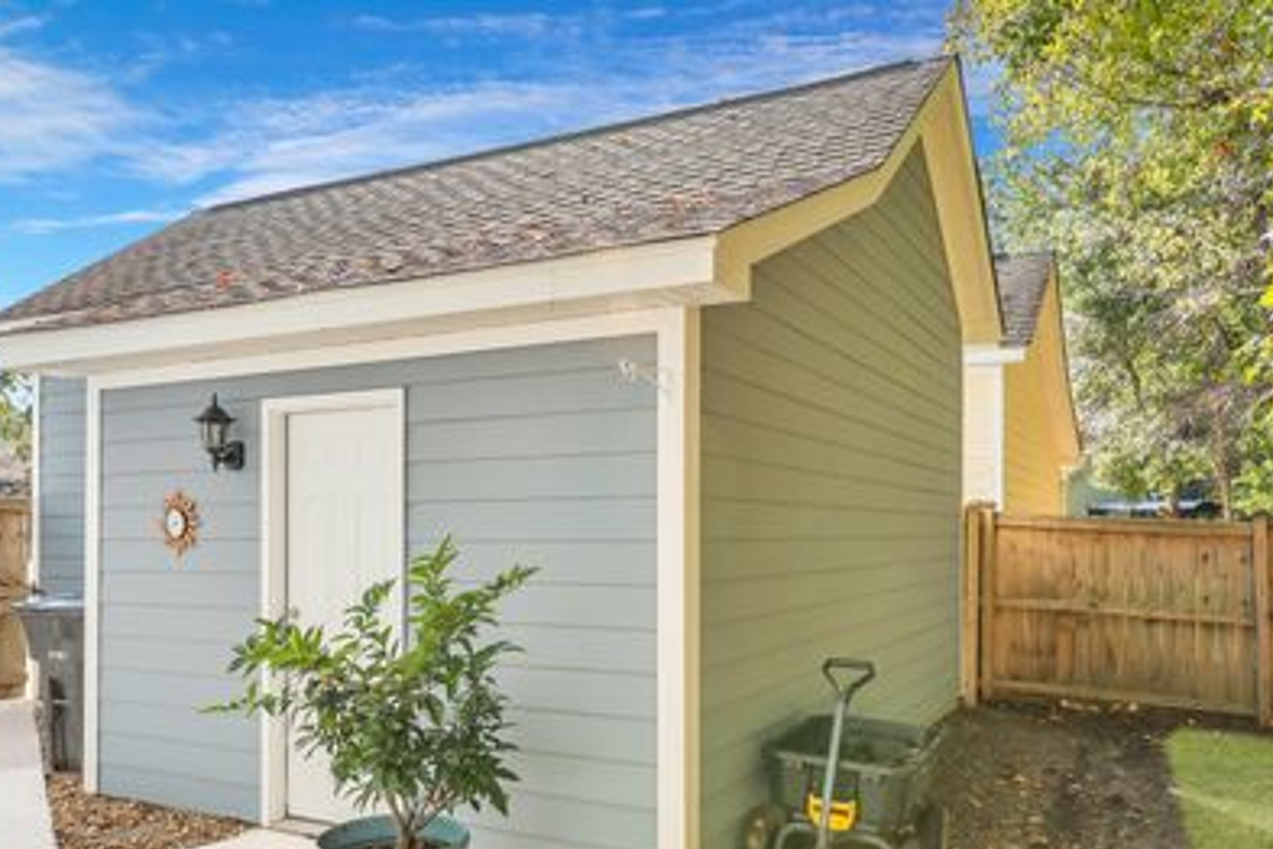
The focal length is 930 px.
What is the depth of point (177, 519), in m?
5.145
